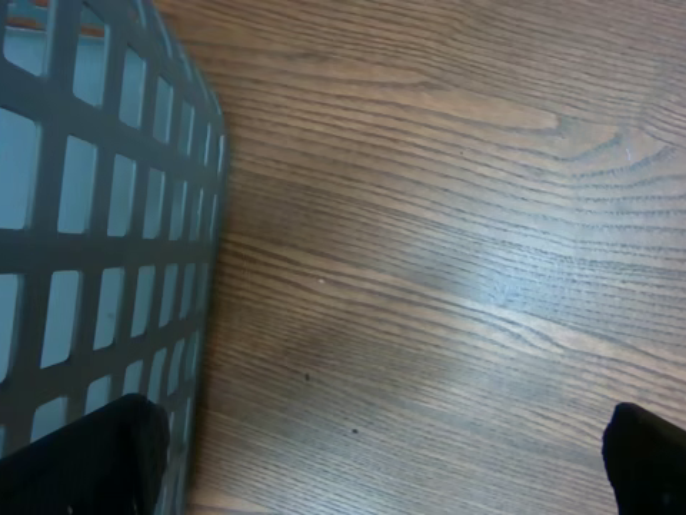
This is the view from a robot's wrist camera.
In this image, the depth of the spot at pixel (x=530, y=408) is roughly 28 centimetres.
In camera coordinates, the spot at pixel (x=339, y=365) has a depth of 29 centimetres.
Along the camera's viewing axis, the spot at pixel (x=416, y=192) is 29 centimetres out.
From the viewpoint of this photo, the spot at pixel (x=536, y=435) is 28 centimetres away.
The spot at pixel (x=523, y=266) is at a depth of 28 centimetres.
